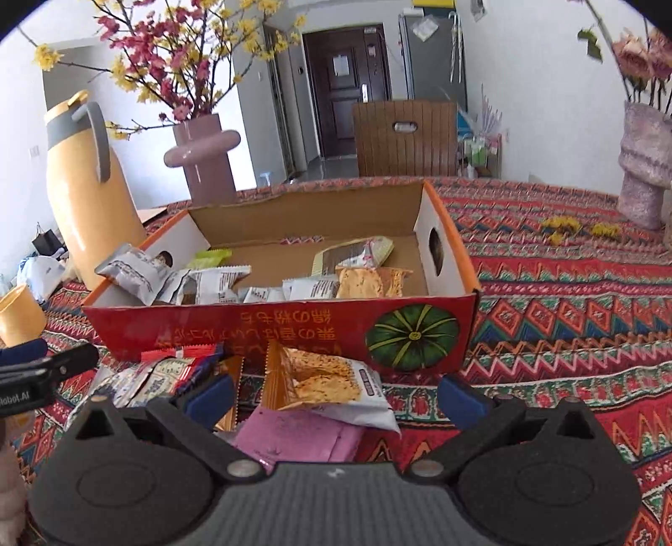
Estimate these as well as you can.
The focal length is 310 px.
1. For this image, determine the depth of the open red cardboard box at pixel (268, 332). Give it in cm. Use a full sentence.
From where the picture was taken, the open red cardboard box at pixel (268, 332) is about 19.6 cm away.
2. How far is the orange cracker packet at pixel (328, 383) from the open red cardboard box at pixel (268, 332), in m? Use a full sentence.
Measured in 3D, the distance from the orange cracker packet at pixel (328, 383) to the open red cardboard box at pixel (268, 332) is 0.053 m.
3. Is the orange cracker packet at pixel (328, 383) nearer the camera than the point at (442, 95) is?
Yes.
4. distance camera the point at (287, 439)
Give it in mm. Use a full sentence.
The depth of the point at (287, 439) is 157 mm.
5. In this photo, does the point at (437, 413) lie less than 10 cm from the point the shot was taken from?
No.
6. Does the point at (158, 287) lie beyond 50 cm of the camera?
No.
